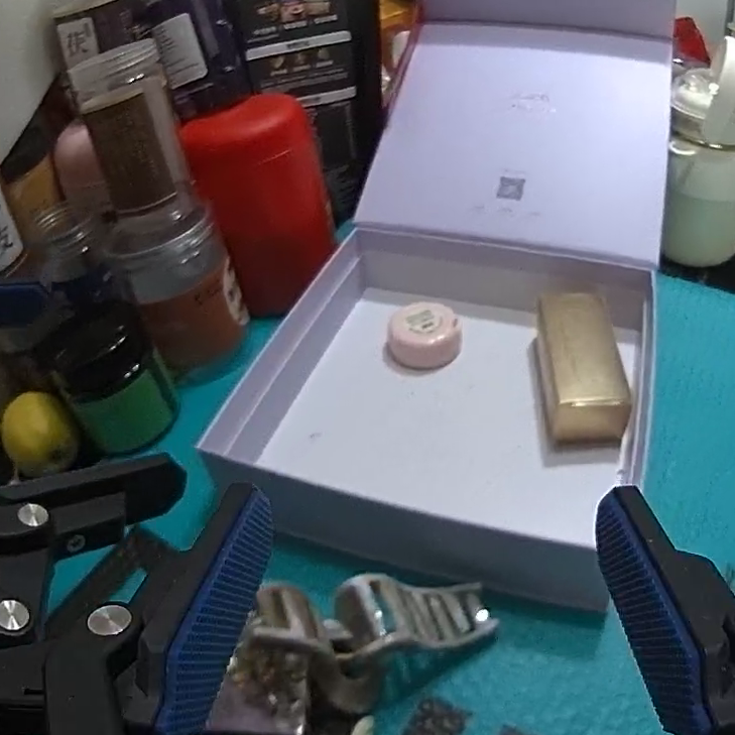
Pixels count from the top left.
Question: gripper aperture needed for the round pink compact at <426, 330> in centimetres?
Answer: About 4.9 cm.

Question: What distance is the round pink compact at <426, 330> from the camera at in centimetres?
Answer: Around 41.3 cm.

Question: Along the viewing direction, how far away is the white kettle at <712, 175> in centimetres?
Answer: About 44.2 cm from the camera.

